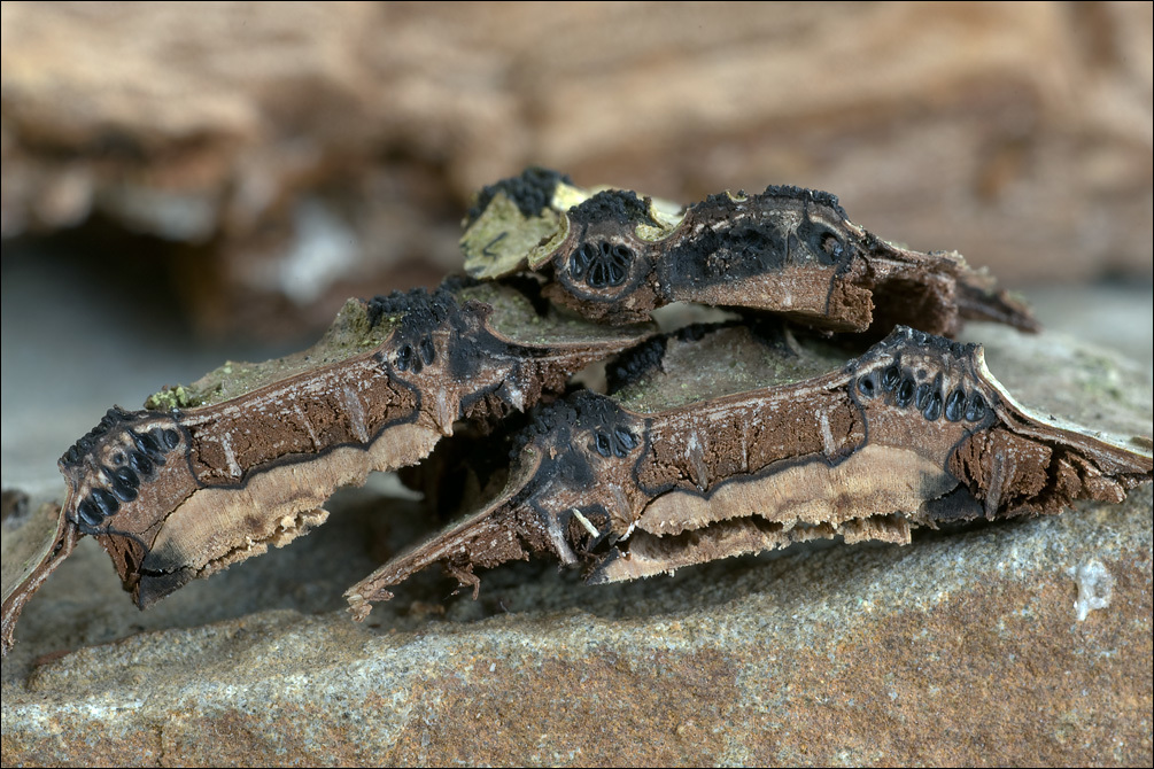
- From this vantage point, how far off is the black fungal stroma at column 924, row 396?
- About 4.0 cm
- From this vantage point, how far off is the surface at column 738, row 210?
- About 3.9 cm
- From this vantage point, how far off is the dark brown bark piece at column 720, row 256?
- About 4.0 cm
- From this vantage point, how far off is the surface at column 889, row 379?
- About 4.0 cm
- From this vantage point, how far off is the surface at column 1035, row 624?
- About 4.2 cm
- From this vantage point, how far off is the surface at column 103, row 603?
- About 4.7 cm
